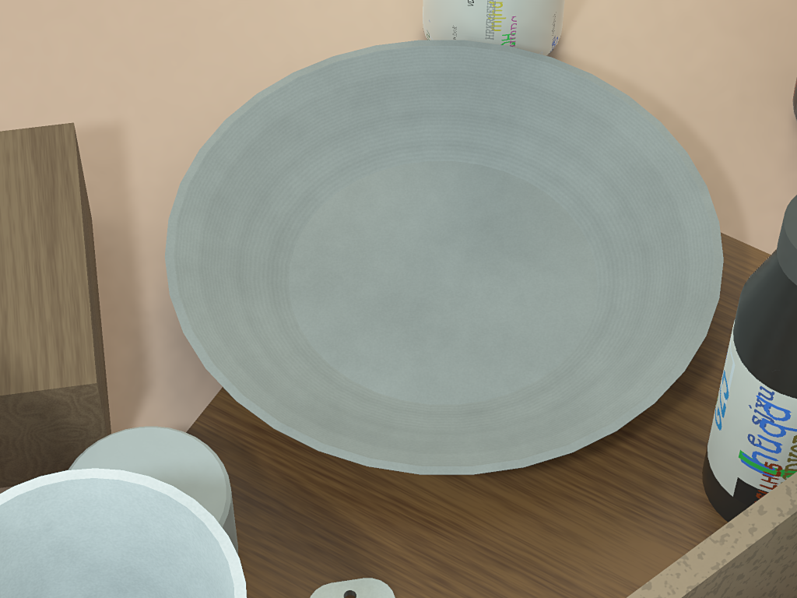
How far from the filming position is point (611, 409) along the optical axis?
0.648 metres

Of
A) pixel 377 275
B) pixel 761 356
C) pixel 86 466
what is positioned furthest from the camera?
pixel 377 275

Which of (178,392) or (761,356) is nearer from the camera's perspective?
(761,356)

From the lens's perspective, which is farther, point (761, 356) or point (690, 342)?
point (690, 342)

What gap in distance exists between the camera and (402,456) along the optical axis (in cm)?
63.6

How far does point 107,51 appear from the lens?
77.5 centimetres

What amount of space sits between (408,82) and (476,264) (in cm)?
7.8

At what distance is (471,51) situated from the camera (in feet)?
2.428

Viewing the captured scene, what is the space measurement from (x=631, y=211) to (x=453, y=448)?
0.394ft

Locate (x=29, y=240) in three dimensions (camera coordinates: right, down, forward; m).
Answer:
(-0.118, -0.019, 0.654)

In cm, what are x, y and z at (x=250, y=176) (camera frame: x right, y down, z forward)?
(-5.2, -4.3, 71.5)

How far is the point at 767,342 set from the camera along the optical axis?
57.5 centimetres

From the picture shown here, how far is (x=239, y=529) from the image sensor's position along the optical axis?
2.120ft

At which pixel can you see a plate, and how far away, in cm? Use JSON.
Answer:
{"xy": [444, 257], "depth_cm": 70.8}

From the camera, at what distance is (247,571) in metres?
0.637

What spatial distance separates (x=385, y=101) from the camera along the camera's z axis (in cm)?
73.7

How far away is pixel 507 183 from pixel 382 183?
0.045 m

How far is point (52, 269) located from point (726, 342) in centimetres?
22.6
